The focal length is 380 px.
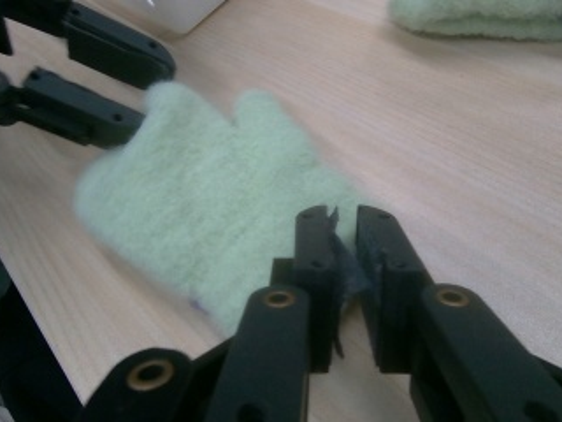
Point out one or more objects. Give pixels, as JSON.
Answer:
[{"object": "folded mitten", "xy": [533, 18]}]

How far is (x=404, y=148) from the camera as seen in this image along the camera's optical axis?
13.7 centimetres

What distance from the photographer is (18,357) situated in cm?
23.9

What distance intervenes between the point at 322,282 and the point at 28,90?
12.0 cm

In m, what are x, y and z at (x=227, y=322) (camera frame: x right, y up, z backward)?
(-0.014, -0.029, -0.099)

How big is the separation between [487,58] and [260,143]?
0.314 feet

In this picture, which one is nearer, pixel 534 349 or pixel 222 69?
pixel 534 349

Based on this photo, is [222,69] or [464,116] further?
[222,69]

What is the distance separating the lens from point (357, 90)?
0.517 feet

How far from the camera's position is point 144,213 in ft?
0.44

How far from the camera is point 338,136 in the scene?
15.0cm

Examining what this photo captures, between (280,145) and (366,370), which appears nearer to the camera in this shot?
(366,370)

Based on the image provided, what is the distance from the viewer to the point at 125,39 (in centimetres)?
15.1

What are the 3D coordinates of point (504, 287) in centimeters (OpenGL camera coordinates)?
(6.4, -2.2, -10.4)

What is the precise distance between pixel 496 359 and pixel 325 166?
93 millimetres

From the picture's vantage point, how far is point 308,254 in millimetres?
77

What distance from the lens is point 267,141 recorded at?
0.439 ft

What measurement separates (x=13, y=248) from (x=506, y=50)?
226 millimetres
